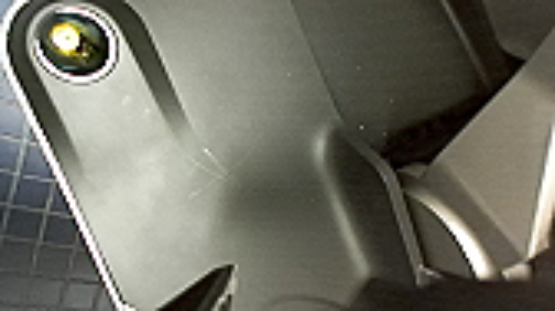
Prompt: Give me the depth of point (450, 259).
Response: Roughly 21.9 cm.

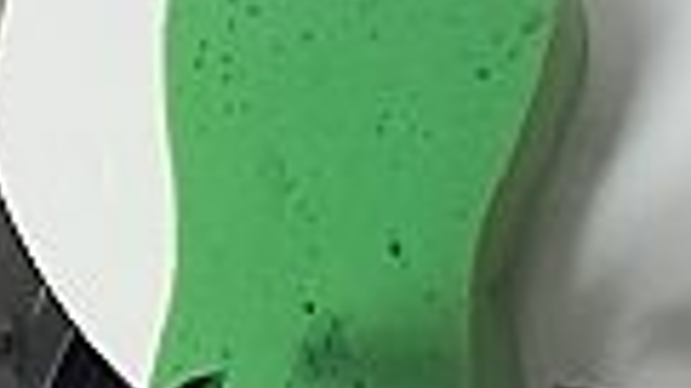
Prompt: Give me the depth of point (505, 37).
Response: Roughly 10.8 cm.

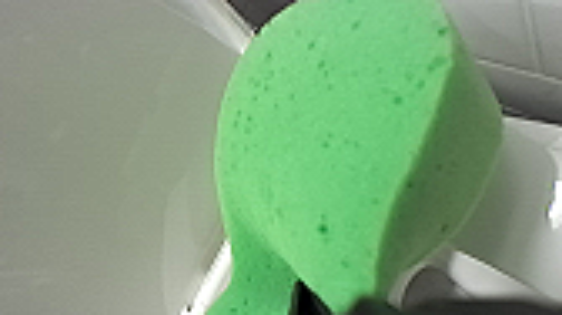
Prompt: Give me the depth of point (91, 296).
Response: Roughly 23.7 cm.

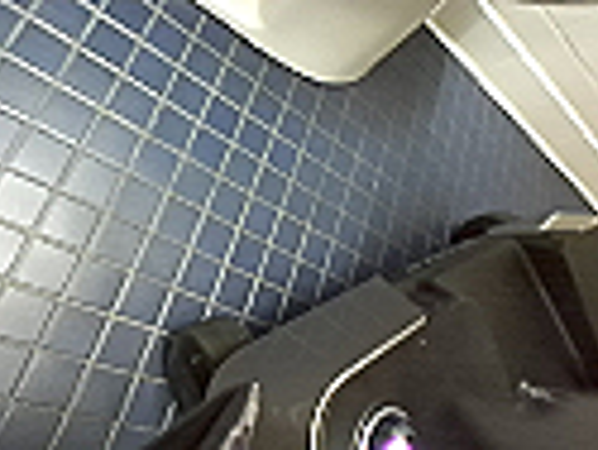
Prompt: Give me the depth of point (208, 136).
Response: Roughly 57.7 cm.

